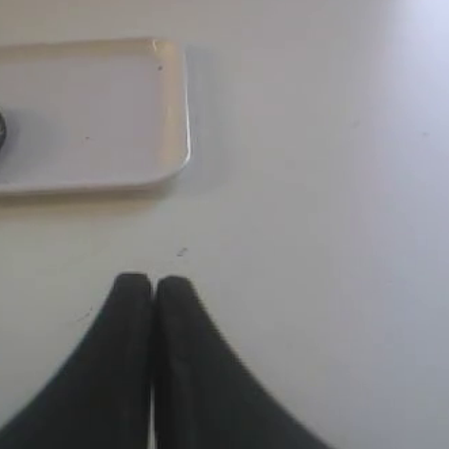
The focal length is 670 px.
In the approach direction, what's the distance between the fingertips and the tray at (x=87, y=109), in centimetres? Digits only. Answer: 35.1
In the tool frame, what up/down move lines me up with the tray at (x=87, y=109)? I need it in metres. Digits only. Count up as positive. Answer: -0.072
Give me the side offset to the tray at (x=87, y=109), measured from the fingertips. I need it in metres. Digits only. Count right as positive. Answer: -0.042
